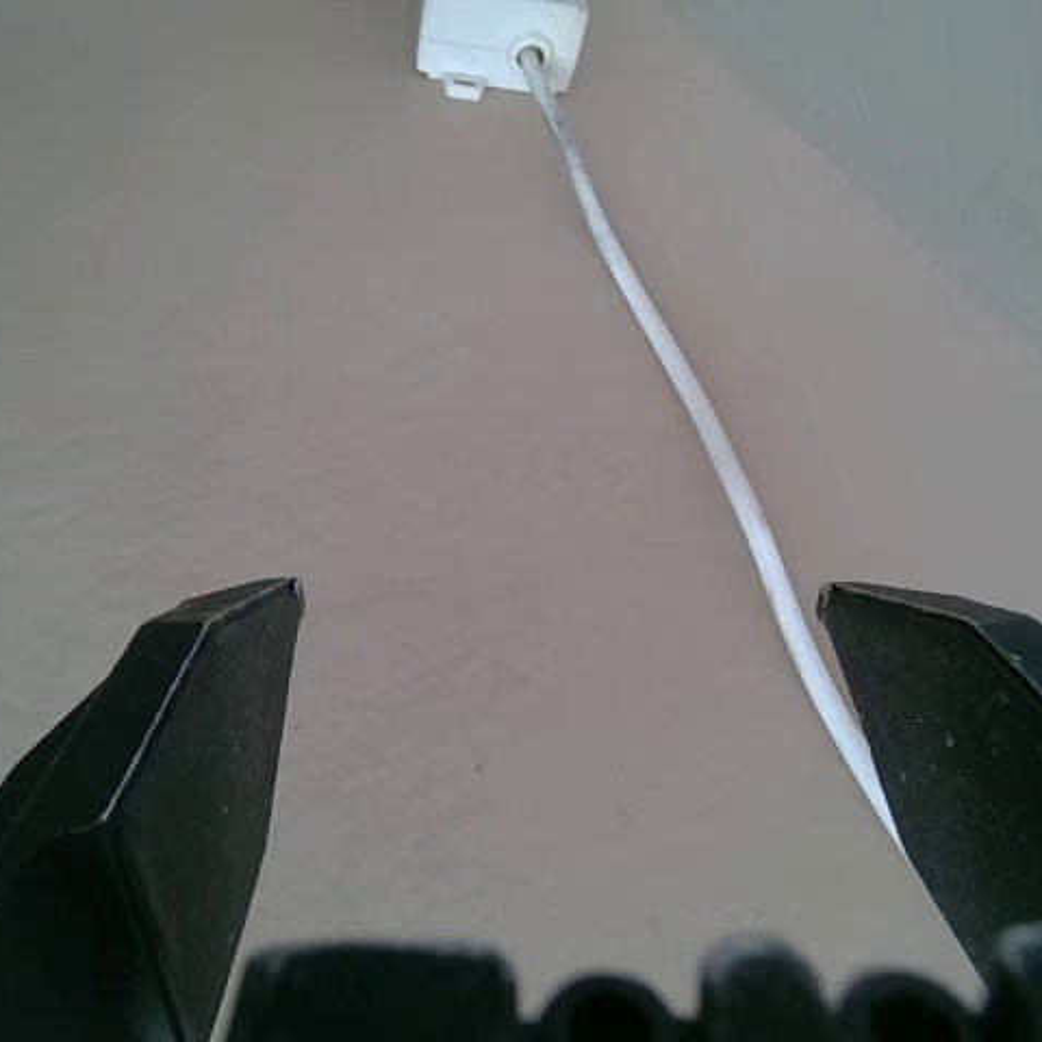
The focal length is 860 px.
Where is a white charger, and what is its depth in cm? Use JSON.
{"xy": [474, 42], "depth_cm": 31.5}
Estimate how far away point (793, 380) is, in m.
0.298
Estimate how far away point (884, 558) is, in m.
0.268
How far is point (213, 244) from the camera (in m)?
0.266
